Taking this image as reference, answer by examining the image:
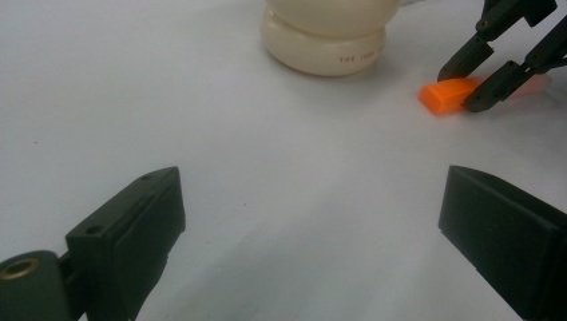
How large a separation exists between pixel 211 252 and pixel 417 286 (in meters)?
0.097

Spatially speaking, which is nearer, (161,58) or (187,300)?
(187,300)

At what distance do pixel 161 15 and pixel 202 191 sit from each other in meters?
0.196

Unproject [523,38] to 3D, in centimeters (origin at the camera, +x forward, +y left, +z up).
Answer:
(31.0, -25.8, 13.2)

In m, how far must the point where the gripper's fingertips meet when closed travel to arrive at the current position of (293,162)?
0.059

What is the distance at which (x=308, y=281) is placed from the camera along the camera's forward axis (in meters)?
0.131

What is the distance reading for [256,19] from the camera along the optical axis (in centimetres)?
27.5

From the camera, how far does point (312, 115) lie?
7.85 inches

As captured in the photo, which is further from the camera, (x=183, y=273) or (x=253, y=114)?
(x=253, y=114)

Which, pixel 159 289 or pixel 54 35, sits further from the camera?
pixel 54 35

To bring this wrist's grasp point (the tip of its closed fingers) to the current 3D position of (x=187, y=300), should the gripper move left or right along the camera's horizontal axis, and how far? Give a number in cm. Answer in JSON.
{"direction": "left", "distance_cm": 5.0}

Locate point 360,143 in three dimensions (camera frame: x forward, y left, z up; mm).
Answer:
(187, -49, 11)

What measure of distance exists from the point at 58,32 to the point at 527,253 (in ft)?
1.014

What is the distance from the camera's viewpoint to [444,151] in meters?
0.190

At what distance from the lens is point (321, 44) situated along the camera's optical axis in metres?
0.200

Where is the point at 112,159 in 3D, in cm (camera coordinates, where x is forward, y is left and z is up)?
(16.0, 9.5, 0.0)

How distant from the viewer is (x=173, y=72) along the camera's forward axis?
0.212 metres

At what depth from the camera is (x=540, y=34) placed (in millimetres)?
320

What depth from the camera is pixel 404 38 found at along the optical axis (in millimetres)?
284

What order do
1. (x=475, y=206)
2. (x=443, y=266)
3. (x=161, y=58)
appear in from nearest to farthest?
(x=475, y=206) < (x=443, y=266) < (x=161, y=58)

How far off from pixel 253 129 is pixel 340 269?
0.099m

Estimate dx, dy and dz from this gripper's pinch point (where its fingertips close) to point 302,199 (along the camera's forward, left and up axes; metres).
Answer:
(0.044, -0.001, -0.014)

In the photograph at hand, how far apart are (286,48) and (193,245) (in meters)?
0.148

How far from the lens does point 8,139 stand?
16.2 cm

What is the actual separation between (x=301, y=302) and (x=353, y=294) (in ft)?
0.079

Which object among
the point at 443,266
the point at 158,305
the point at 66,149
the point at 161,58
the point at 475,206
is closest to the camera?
the point at 475,206

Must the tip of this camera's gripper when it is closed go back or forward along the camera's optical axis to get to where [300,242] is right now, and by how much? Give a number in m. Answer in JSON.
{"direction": "forward", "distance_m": 0.028}
